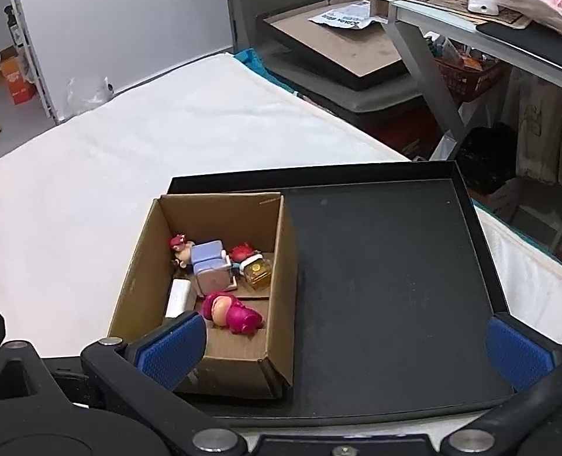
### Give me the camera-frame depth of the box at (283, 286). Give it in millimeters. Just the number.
417

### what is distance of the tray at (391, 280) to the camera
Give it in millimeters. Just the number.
487

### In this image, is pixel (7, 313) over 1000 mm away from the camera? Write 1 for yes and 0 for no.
0

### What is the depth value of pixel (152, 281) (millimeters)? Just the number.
461

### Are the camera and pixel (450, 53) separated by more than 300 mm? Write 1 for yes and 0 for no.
1

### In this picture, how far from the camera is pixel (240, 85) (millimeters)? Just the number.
847

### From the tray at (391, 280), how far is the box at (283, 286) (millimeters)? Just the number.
142

